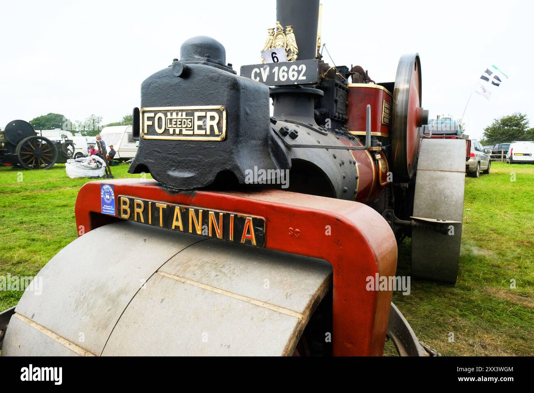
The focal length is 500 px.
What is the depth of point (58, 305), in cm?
274.4
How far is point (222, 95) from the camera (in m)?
2.654
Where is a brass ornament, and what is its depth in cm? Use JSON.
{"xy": [282, 41], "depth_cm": 407.0}
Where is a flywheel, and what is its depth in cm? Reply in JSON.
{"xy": [406, 117], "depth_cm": 466.9}
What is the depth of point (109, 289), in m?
2.679
